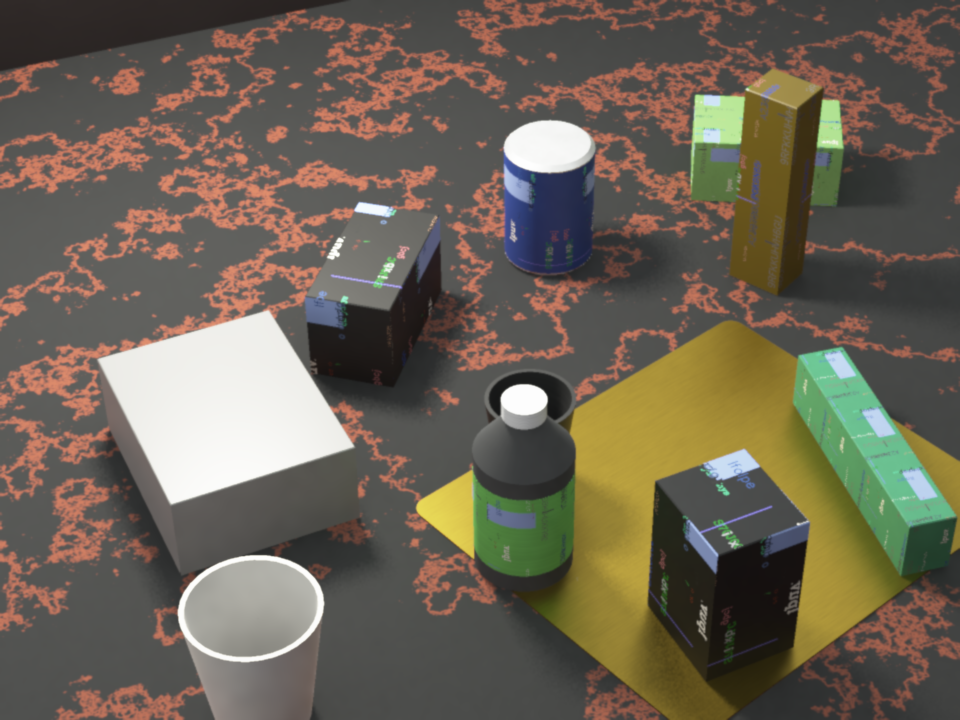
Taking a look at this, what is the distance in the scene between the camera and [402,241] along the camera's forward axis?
5.073ft

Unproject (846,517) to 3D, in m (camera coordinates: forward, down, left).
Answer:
(1.408, 0.113, -0.263)

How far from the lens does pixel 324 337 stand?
1.514 m

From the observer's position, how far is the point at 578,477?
1444 millimetres

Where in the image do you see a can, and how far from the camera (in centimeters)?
[549,197], 158.2 centimeters

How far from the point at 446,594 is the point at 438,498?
9.5 cm

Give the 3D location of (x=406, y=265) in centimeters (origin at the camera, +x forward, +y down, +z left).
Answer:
(152.2, -7.3, 5.7)

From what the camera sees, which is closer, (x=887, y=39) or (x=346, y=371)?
(x=346, y=371)

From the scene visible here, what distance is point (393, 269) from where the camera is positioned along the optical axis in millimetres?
1518

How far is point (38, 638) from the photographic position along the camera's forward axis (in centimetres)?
132.8

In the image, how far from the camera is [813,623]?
4.359ft

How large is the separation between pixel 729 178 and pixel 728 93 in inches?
7.19

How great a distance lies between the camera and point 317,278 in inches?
59.45

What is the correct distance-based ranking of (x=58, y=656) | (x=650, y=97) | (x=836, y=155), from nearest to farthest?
(x=58, y=656)
(x=836, y=155)
(x=650, y=97)

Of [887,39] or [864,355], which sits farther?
[887,39]

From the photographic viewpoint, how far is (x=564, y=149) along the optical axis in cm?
158.5

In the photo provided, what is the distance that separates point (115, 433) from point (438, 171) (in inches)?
17.13

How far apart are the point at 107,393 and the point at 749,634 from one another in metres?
0.506
